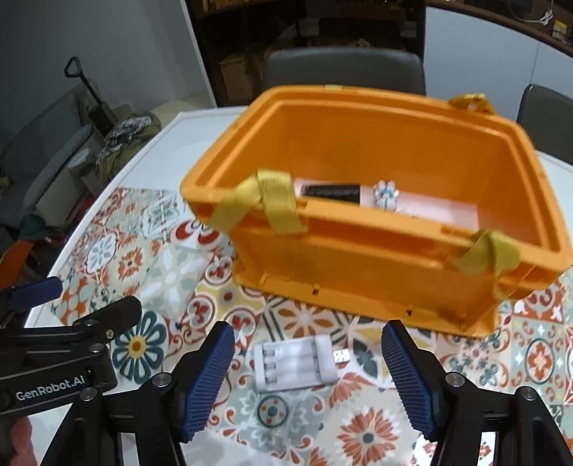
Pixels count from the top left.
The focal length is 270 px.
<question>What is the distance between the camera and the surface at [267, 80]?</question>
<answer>That's 58.8 cm.</answer>
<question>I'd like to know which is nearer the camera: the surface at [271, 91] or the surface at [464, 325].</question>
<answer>The closer one is the surface at [464, 325].</answer>
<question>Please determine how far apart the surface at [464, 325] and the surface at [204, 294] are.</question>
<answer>Roughly 28.5 cm in a straight line.</answer>
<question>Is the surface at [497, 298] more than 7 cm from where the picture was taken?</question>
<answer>yes</answer>
